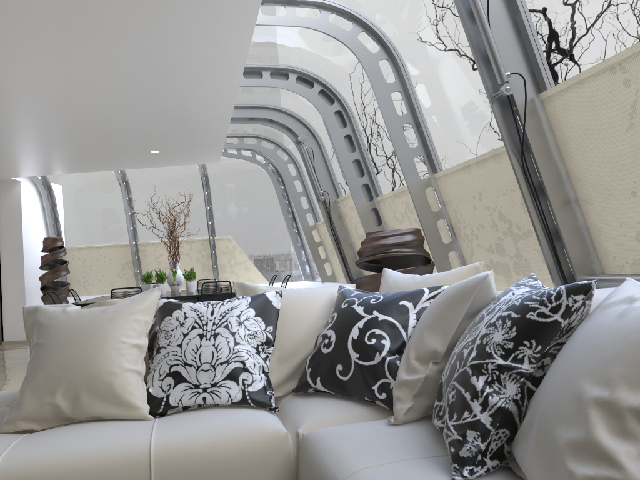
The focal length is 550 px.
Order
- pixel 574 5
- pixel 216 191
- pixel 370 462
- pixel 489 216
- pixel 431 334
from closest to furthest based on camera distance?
pixel 370 462 < pixel 431 334 < pixel 574 5 < pixel 489 216 < pixel 216 191

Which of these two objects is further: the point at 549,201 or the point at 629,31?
the point at 549,201

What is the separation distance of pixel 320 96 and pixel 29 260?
22.2 ft

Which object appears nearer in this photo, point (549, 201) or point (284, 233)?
point (549, 201)

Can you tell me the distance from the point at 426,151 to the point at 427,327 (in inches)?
129

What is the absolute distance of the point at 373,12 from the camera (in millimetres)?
4592

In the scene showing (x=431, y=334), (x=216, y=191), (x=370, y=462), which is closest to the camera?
(x=370, y=462)

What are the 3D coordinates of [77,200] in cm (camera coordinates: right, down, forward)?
(-477, -78, 1091)

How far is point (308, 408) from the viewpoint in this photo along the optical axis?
2062 mm

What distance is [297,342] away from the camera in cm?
238

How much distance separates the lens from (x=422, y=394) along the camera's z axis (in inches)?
69.0

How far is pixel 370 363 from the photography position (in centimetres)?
205

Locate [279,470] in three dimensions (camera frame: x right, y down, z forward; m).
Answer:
(-0.14, 0.76, 1.84)

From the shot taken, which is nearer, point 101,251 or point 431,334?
point 431,334

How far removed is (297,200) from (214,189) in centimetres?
234

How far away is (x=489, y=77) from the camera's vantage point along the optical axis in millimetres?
3298

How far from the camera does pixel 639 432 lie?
924mm

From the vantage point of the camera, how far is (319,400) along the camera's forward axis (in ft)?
7.01

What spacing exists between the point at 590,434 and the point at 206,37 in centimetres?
424

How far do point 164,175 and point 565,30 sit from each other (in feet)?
29.0

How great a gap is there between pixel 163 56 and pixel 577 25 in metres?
3.32

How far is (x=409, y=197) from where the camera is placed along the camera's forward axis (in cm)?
543

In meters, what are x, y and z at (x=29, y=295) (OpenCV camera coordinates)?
(-5.24, 1.01, 9.99)
